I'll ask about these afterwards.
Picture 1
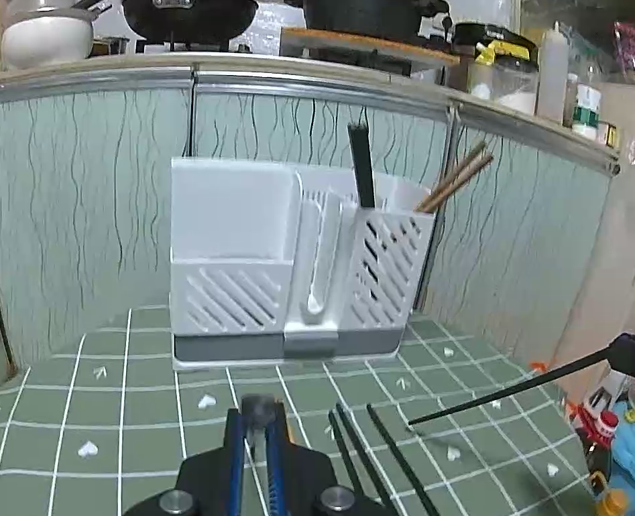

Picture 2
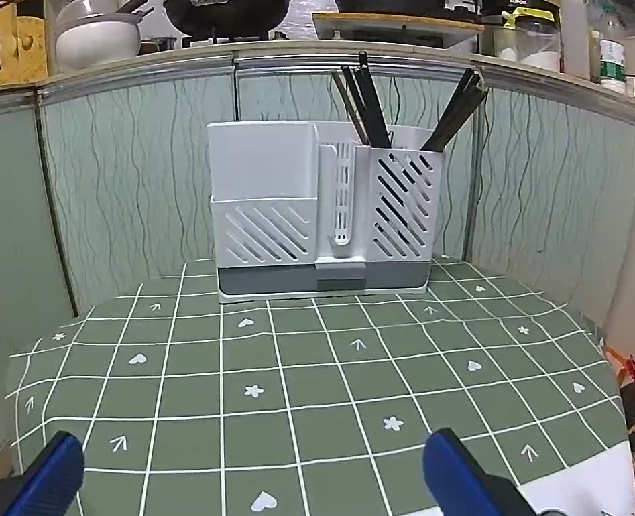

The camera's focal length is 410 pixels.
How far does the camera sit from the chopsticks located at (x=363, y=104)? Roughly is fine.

Approx. 36 centimeters

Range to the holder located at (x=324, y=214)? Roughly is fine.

Approx. 42 centimeters

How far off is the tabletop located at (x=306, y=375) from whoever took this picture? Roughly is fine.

Approx. 32 centimeters

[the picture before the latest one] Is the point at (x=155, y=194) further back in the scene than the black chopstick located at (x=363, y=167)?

Yes

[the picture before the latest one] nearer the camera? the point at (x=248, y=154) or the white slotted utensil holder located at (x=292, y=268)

The white slotted utensil holder located at (x=292, y=268)

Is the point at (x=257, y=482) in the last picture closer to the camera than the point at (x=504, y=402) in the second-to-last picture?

Yes

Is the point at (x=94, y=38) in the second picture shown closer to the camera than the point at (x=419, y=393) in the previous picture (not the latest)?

No

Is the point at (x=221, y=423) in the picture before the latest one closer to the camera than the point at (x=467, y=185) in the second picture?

Yes

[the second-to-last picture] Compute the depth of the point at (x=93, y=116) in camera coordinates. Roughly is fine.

Approx. 62 centimeters

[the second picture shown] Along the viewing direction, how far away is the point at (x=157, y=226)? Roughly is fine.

Approx. 82 centimeters

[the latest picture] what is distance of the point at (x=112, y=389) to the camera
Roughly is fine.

Approx. 29 centimeters

